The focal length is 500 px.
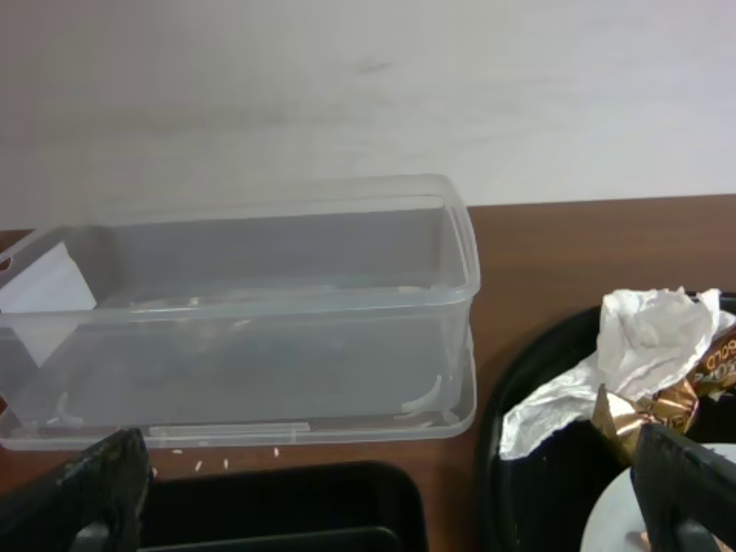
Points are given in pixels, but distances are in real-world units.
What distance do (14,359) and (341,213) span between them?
250mm

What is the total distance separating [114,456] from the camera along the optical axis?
0.086m

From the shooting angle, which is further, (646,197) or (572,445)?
(646,197)

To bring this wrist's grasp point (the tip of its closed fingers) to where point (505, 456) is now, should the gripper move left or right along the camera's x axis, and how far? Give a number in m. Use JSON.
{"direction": "right", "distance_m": 0.072}

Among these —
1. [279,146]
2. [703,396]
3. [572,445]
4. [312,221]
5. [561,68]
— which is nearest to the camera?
[572,445]

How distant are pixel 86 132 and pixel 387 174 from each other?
350 mm

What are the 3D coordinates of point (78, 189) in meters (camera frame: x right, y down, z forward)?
(-0.355, -0.107, 0.629)

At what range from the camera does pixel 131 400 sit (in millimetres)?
323

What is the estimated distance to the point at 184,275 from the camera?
0.478 m

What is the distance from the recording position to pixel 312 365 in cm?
29.9

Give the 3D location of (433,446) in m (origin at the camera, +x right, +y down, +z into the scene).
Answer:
(0.040, 0.104, 0.300)

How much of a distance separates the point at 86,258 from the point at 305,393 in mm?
239

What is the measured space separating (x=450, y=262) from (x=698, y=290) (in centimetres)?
23.3

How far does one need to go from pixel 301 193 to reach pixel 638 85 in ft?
1.317

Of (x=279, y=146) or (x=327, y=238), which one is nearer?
(x=327, y=238)

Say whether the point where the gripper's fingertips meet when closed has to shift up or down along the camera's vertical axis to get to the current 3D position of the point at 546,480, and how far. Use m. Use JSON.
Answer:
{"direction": "down", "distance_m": 0.079}

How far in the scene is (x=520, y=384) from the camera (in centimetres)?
31.9

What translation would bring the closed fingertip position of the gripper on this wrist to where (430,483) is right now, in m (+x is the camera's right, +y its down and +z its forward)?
(0.031, 0.083, 0.183)

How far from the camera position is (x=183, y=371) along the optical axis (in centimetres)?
30.7

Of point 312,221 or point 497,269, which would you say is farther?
point 497,269

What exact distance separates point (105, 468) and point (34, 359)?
27.4cm

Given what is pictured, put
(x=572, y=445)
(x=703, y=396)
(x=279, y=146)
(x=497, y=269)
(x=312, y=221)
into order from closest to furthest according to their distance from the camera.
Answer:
(x=572, y=445), (x=703, y=396), (x=312, y=221), (x=497, y=269), (x=279, y=146)

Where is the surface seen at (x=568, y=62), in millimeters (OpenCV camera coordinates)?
(213, -228, 517)

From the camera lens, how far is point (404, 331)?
27.4cm

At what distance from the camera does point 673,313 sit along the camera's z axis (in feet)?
0.998

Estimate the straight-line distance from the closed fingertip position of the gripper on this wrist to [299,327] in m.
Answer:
0.187

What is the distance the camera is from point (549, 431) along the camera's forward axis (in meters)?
0.278
